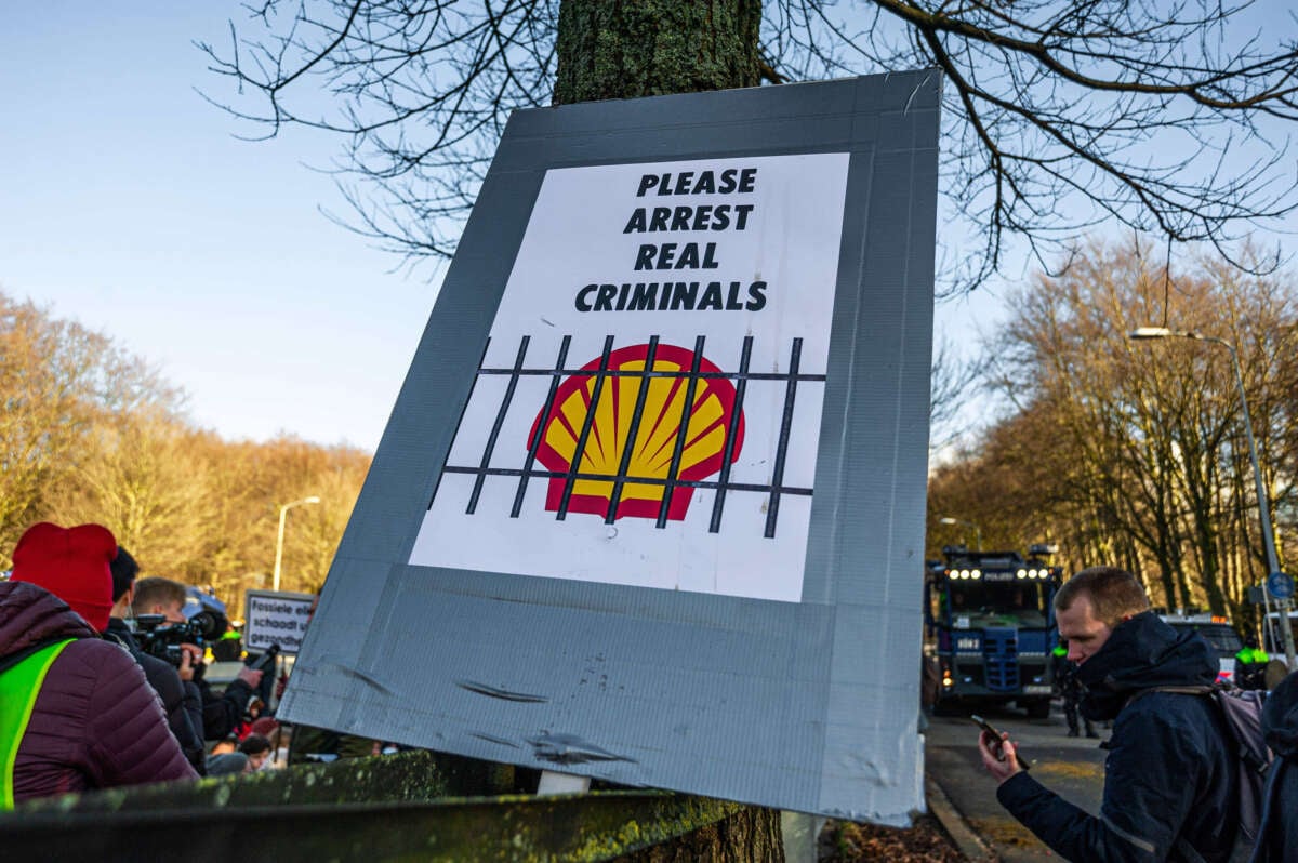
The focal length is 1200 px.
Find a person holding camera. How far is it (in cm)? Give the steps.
Location: (158, 668)
Opposite edges: (117, 546), (206, 772)
Size in the image = sqrt((206 - 117)^2 + (772 - 546)^2) = 243 px
True size ≈ 72.9 cm
Distance = focal length * true size / size in the image = 1200 * 72.9 / 243 = 360.0 cm
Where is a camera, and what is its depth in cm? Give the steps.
Location: (176, 634)
Opposite edges: (136, 640), (228, 624)
Size in the image = sqrt((228 - 136)^2 + (640 - 624)^2) = 93 px
True size ≈ 34.2 cm
Distance = focal length * true size / size in the image = 1200 * 34.2 / 93 = 441.3 cm
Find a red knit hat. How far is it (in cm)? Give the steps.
Location: (70, 566)
Opposite edges: (26, 532), (111, 599)
Size in the image = sqrt((111 - 26)^2 + (599 - 532)^2) = 108 px
True size ≈ 24.3 cm
Distance = focal length * true size / size in the image = 1200 * 24.3 / 108 = 270.0 cm
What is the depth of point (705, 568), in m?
2.009
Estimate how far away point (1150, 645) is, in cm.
285.8
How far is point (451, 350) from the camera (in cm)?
227.6
